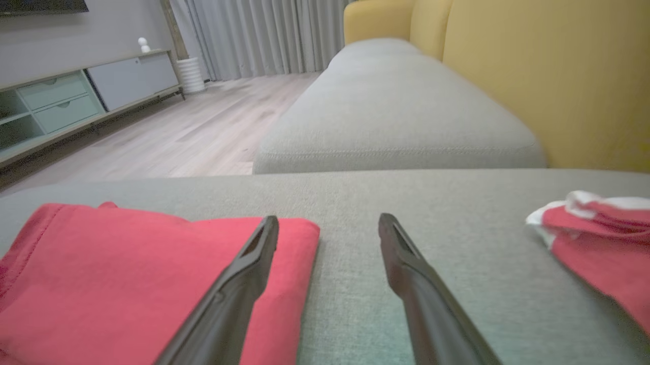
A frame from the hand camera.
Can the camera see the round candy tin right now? no
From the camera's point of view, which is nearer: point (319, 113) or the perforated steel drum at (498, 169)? I can't tell, because I don't see any perforated steel drum.
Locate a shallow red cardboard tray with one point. No shallow red cardboard tray in view, so I can't say.
Where in the image can you see a low cabinet? (76, 96)
